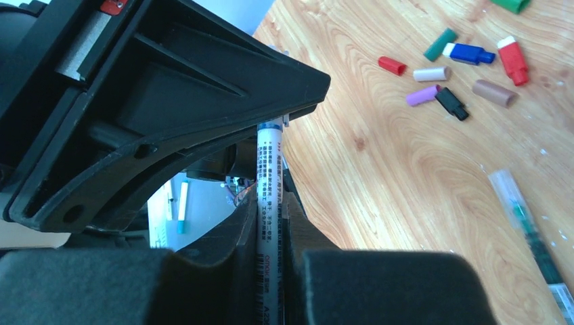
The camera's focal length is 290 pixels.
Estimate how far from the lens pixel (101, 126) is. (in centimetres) 10.3 cm.
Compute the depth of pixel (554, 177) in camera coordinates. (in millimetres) 206 mm.
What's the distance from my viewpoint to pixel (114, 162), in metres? 0.100 m.
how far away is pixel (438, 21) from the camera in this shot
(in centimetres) 28.6 cm.
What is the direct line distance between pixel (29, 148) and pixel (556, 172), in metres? 0.300 m.
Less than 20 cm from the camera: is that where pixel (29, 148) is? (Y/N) Y.
